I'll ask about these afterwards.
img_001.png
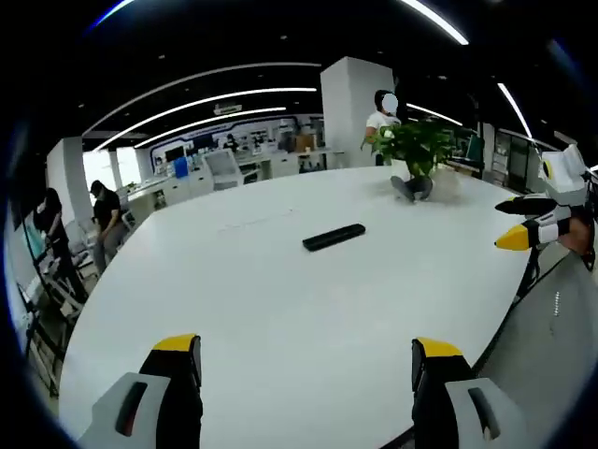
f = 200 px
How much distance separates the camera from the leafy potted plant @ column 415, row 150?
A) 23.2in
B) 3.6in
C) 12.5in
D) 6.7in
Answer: A
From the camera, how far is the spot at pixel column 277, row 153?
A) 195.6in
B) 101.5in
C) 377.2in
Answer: B
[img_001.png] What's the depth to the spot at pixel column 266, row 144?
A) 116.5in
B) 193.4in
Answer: A
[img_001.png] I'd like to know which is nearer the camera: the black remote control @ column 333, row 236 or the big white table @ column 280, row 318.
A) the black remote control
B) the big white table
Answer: B
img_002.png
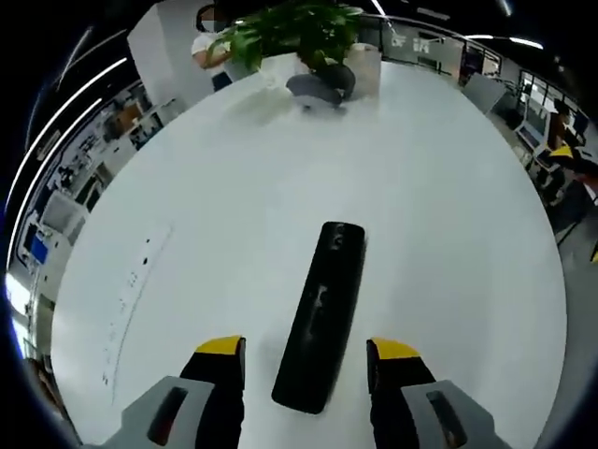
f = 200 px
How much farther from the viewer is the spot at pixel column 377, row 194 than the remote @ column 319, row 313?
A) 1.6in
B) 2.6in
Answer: B
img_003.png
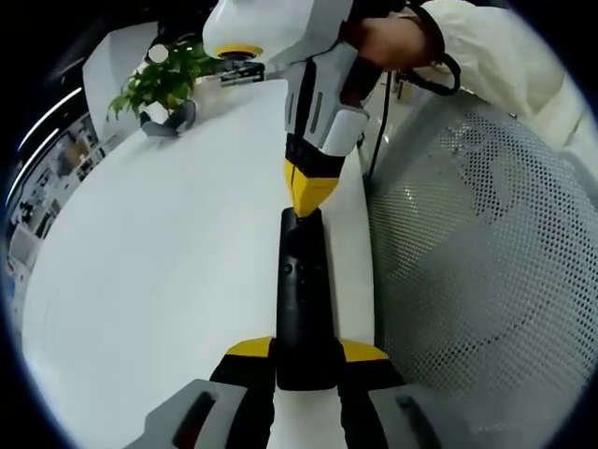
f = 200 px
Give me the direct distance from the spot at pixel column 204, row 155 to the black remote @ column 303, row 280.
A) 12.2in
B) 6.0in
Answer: A
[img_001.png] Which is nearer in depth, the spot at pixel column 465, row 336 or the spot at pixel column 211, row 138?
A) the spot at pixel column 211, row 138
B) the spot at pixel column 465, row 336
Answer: B
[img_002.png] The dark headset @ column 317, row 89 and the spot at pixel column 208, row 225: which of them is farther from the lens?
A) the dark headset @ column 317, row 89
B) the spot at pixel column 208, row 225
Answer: A
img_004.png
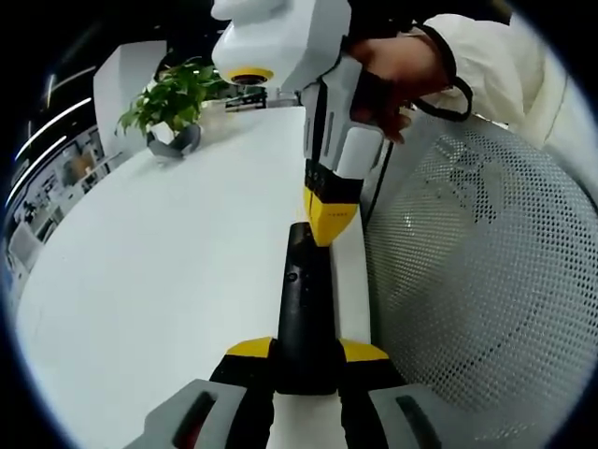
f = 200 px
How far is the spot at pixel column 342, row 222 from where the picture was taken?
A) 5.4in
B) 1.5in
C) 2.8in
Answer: A
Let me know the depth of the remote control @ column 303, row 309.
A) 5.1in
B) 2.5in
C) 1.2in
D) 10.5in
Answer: A
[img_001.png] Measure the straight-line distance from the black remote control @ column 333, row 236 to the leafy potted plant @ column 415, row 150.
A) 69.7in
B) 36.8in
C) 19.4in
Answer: C
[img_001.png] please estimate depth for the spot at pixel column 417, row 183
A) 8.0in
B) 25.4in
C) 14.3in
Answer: B
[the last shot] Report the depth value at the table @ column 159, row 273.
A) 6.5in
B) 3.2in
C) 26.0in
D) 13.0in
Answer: A
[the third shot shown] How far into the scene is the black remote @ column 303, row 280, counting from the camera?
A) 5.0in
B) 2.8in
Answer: A
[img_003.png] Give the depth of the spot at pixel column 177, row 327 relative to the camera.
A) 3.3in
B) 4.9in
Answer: B
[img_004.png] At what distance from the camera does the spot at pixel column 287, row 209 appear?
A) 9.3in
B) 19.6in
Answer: A
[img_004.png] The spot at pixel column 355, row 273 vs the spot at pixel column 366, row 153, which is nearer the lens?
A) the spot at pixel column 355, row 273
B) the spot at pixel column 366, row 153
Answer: B
